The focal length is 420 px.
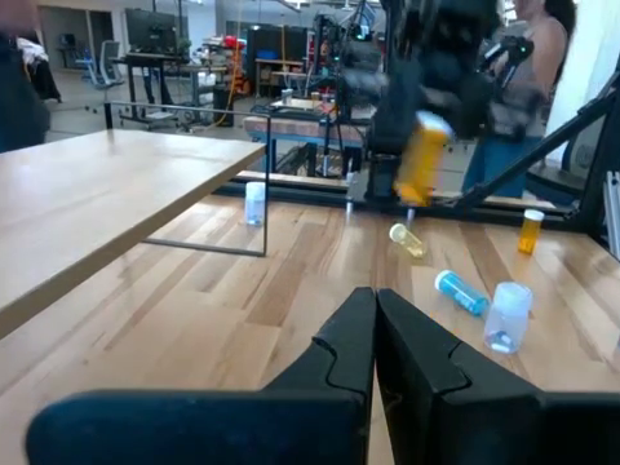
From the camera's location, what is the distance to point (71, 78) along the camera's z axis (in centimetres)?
401.5

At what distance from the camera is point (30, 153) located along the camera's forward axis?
1.302ft

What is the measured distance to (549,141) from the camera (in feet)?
2.120

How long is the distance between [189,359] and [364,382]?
335mm

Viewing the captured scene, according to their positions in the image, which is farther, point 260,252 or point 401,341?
point 260,252

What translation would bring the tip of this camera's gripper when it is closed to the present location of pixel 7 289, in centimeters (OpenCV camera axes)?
(-14.5, 0.4, 7.5)

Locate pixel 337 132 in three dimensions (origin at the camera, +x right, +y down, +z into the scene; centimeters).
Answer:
(11.3, -39.7, 166.3)

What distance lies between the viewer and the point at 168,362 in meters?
0.360

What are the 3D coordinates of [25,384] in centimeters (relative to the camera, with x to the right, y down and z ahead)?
(-21.6, 11.6, 33.3)

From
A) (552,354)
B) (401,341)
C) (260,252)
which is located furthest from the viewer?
(260,252)

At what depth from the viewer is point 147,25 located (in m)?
3.655

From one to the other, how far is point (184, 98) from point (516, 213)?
3682 millimetres

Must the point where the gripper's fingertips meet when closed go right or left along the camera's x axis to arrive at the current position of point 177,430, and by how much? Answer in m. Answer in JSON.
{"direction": "left", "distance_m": 0.030}

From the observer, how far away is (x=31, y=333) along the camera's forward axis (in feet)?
1.277

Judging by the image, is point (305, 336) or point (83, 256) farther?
point (305, 336)

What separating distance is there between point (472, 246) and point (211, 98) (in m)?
3.613

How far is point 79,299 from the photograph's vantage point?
44.4 cm

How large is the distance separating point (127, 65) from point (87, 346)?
4101mm

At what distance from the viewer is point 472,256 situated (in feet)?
1.915

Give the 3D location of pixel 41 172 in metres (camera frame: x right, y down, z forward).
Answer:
(-0.208, -0.047, 0.341)

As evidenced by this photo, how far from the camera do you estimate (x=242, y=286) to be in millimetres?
482

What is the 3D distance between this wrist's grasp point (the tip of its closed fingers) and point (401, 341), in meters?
0.033

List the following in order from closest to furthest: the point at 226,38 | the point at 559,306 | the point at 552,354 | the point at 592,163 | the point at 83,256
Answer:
the point at 83,256 < the point at 552,354 < the point at 559,306 < the point at 592,163 < the point at 226,38

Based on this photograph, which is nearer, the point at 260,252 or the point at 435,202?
the point at 260,252

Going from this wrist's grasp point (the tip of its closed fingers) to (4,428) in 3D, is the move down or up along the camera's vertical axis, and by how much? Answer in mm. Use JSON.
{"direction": "down", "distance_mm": 112}

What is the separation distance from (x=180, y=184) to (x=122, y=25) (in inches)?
163.87

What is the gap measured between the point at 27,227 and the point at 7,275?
5.8cm
